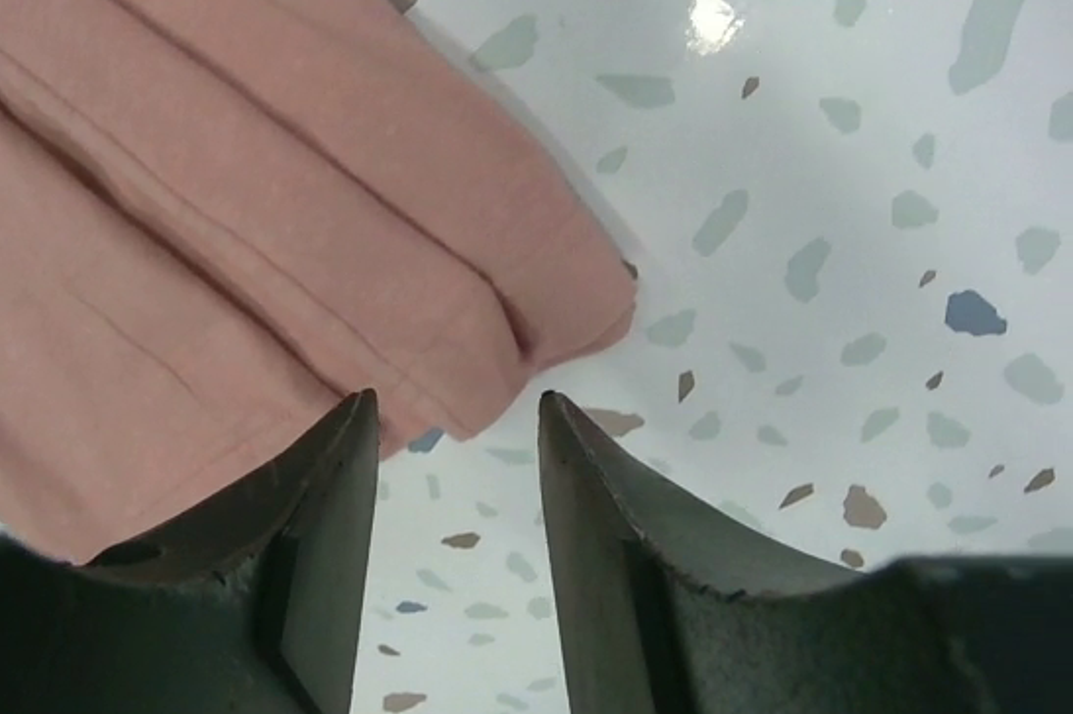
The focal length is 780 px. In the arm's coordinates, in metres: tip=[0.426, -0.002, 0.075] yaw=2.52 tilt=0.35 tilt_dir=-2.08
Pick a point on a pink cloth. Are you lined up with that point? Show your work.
Pink cloth: at (161, 195)
Going straight down, the gripper lands at: (468, 261)
Error right in the picture ≈ -0.080 m
Error up in the picture ≈ 0.016 m
Picture right, in the arm's axes = (cos(yaw), sin(yaw)) = (cos(2.52), sin(2.52)) = (-0.813, 0.582)
Picture up, in the arm's axes = (-sin(yaw), cos(yaw)) = (-0.582, -0.813)
Move = error right × picture right + error up × picture up = -0.080 × (-0.813, 0.582) + 0.016 × (-0.582, -0.813) = (0.056, -0.060) m
Target = tip + move = (0.426, -0.002) + (0.056, -0.060) = (0.482, -0.062) m
Distance to move = √(0.056² + (-0.060)²) = 0.082 m
Lined up (within 0.02 m)? 0.082 ≥ 0.02, so no
